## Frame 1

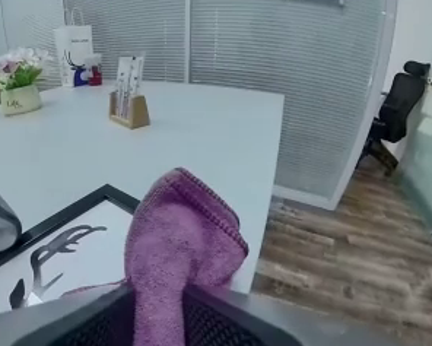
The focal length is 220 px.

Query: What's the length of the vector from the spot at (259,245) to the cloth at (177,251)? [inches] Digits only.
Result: 3.7
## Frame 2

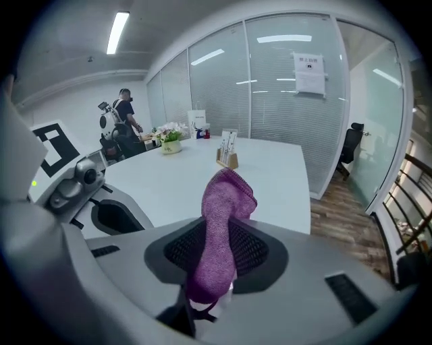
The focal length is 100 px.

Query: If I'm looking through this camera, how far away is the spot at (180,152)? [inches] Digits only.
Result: 24.2
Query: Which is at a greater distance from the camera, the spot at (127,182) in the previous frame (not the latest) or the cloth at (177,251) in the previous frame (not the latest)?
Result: spot at (127,182) in the previous frame (not the latest)
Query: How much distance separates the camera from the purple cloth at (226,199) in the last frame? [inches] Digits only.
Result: 4.5
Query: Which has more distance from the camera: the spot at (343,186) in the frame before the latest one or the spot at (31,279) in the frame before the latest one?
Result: spot at (343,186) in the frame before the latest one
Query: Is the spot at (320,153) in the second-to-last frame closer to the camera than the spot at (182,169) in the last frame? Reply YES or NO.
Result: NO
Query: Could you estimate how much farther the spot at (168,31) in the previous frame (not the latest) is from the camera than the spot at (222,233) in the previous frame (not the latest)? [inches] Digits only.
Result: 45.5
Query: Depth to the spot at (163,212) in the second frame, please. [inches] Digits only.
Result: 8.3
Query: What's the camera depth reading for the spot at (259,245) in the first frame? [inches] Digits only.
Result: 7.2
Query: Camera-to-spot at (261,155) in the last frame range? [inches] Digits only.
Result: 19.0
